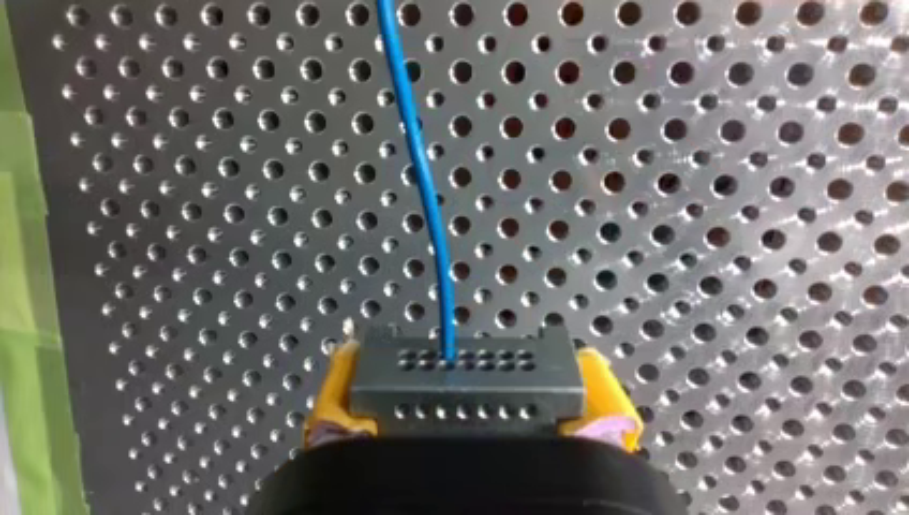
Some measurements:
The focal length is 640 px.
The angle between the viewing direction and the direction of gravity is 20 degrees.
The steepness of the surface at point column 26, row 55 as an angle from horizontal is 0 degrees.
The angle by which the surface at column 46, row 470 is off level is 0 degrees.
